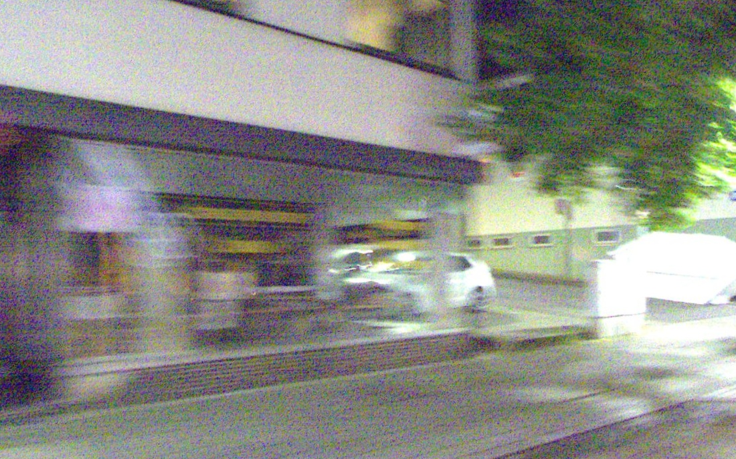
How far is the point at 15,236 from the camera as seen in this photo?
26.0 feet

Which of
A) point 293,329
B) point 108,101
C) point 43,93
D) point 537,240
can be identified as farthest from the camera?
point 537,240

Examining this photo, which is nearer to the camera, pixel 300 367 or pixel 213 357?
pixel 213 357

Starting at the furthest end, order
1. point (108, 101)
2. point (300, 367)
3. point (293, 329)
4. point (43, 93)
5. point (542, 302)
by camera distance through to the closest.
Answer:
point (542, 302) → point (293, 329) → point (300, 367) → point (108, 101) → point (43, 93)

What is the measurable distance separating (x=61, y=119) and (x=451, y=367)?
5.89 meters

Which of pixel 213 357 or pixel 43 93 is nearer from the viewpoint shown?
pixel 43 93

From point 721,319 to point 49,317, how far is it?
1480cm

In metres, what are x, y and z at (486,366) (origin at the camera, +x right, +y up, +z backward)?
(1.68, -1.88, -9.44)

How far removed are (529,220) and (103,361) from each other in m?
24.9

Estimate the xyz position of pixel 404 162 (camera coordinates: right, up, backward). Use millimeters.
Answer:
(503, 905, -9492)

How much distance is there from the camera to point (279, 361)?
318 inches

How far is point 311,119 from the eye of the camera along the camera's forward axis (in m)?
8.72

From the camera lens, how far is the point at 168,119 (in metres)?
7.05

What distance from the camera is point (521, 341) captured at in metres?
11.5

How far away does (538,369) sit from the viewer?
372 inches

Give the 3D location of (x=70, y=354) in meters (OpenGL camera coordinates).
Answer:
(-2.93, -1.18, -6.35)

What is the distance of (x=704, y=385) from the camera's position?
8.36m

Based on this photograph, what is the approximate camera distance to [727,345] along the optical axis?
11910 mm

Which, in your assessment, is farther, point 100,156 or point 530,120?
point 530,120

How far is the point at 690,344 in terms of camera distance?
474 inches

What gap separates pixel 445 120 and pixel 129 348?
16.3 feet

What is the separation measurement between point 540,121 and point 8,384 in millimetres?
7031

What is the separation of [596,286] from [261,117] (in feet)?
25.7
